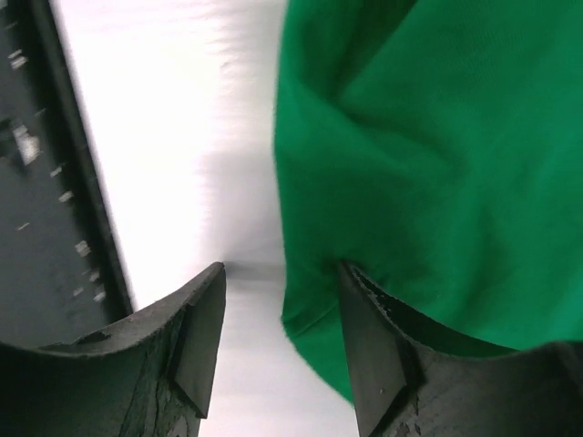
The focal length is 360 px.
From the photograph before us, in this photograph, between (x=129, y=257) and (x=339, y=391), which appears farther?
(x=339, y=391)

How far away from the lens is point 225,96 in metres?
0.121

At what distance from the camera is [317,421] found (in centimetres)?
19.1

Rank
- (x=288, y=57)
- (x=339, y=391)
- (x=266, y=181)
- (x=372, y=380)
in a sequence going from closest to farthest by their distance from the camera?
(x=372, y=380), (x=288, y=57), (x=266, y=181), (x=339, y=391)

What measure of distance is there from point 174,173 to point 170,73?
35 millimetres

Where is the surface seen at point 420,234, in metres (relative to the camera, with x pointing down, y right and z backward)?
(0.005, 0.049, -0.136)

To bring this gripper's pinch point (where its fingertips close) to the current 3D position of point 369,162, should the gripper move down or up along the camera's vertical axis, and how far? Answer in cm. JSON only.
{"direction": "up", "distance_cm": 4.1}

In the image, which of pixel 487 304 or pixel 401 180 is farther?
pixel 487 304

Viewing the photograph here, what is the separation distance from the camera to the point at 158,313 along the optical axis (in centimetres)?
9.1

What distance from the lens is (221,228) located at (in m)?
0.142

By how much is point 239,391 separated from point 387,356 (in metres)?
0.127

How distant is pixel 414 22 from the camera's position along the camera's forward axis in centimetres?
10.9

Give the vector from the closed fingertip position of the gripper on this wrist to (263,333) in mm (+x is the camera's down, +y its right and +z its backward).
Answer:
(32, -9, -16)

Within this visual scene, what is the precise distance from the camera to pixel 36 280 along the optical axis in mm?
150

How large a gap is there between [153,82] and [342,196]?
0.076 metres

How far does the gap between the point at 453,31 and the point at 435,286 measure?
9.3cm

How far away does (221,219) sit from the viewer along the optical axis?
5.52 inches

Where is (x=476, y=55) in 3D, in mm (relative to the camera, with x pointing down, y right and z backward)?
(-53, 60, -113)

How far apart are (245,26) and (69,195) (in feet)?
0.294

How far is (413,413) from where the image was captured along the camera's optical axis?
0.211 ft

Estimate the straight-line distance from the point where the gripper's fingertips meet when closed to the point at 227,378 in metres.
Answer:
0.070

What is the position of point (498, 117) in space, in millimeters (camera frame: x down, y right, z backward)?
(-35, 69, -118)

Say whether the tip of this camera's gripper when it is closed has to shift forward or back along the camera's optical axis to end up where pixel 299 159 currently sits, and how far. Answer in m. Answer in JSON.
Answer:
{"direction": "back", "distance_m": 0.023}

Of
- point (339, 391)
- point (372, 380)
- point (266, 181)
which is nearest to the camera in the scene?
point (372, 380)

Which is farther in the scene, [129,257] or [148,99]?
[129,257]

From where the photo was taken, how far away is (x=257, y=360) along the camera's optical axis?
0.564ft

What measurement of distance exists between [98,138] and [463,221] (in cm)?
13.8
